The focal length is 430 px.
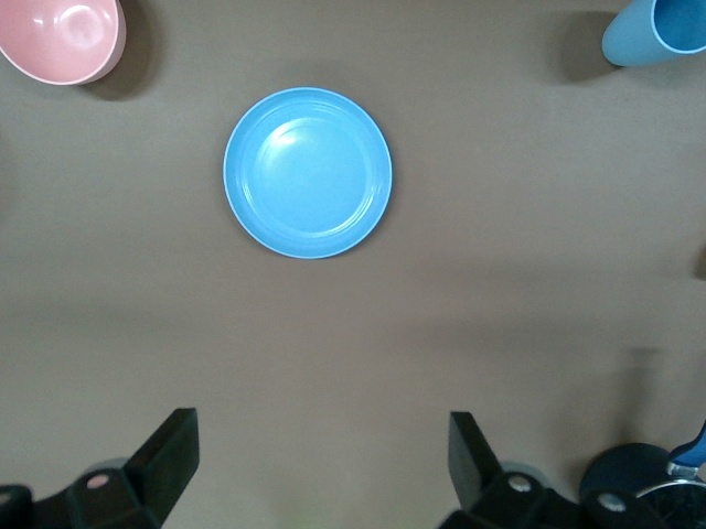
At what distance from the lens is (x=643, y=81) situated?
0.507m

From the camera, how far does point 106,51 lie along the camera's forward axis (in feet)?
1.591

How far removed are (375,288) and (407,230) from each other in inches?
3.36

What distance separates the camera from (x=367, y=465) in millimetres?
619

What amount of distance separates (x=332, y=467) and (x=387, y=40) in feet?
1.890

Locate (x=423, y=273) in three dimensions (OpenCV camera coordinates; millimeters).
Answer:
(87, 10, 556)

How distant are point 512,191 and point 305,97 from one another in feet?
0.912

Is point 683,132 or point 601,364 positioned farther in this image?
point 601,364

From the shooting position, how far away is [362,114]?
491mm

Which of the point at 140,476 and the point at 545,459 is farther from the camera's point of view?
the point at 545,459

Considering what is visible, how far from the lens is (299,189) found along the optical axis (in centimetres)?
52.5

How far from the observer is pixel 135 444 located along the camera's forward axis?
60.8cm

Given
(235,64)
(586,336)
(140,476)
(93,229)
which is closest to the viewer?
(140,476)

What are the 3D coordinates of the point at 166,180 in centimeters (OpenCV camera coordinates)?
(-23.6, -10.7, 52.7)

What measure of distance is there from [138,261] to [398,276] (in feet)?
1.107

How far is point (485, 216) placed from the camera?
54.1cm

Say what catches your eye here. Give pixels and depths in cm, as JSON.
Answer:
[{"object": "sky-blue plate", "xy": [309, 172], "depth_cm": 52.1}]

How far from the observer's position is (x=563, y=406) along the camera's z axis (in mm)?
600
